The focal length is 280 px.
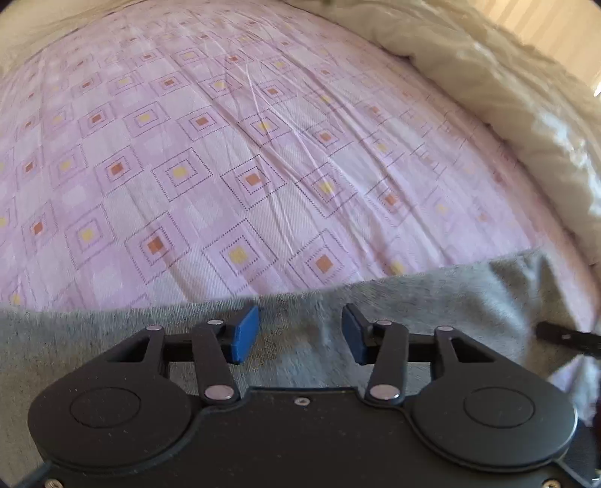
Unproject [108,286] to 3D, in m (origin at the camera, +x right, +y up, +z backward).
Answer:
(-0.119, -0.024, -0.140)

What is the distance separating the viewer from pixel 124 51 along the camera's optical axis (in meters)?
0.238

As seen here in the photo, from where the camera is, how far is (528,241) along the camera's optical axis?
0.807 feet

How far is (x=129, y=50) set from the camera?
0.240 metres

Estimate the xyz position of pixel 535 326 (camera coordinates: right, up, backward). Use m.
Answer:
(0.215, -0.074, -0.190)

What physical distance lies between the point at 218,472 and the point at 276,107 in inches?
10.27

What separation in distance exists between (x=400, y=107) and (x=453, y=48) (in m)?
0.161

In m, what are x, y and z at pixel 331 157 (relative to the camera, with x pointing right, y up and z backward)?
(0.021, 0.072, -0.223)

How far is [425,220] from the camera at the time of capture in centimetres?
21.7

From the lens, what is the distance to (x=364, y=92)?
0.924 feet

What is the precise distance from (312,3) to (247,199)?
0.442 m

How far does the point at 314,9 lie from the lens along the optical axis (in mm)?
368

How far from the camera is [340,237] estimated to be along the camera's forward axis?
191mm

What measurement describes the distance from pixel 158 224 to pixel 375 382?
16.0 cm

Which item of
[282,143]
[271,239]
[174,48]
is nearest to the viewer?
[271,239]

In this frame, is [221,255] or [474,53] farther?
[474,53]

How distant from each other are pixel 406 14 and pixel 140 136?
433 mm

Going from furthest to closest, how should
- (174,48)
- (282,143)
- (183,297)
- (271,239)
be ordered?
1. (174,48)
2. (282,143)
3. (271,239)
4. (183,297)

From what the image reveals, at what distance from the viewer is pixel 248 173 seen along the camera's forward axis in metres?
0.197

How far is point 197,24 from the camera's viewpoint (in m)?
0.291

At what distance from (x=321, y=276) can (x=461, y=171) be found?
0.666 feet

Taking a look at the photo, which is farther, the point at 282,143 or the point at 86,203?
the point at 282,143

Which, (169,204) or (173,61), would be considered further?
(173,61)
